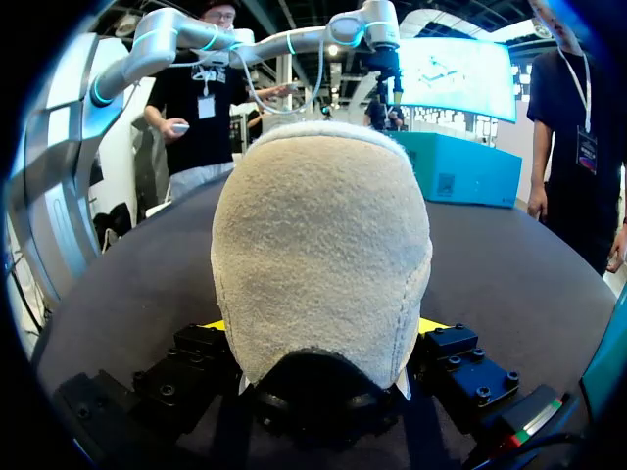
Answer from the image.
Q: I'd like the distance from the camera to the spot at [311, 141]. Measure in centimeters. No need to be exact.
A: 5 centimeters
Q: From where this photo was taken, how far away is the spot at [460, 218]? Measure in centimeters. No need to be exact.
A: 31 centimeters
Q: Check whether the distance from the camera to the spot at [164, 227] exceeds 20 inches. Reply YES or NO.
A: NO
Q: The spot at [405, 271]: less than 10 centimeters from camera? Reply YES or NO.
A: YES
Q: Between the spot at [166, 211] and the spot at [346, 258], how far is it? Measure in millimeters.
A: 518 millimeters
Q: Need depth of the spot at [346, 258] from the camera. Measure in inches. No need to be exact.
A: 2 inches
